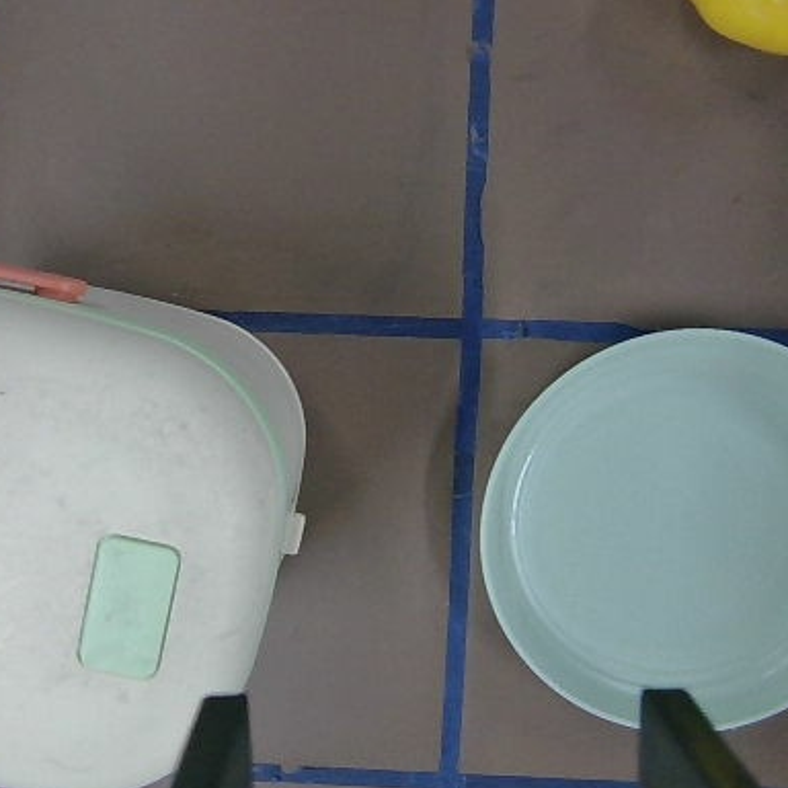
- Distance, the green plate at [692, 505] to the pale green button at [128, 608]? Roughly is fine.
- 29 cm
- How far off is the green plate from whoever took this picture? Roughly is fine.
- 47 cm
- Length of the pale green button? Roughly is fine.
- 5 cm
- Planning a pinch grasp: is the pale green button narrower than the 6 cm finger gap? Yes or no?
- yes
- The pale green button — depth? Roughly is fine.
- 30 cm
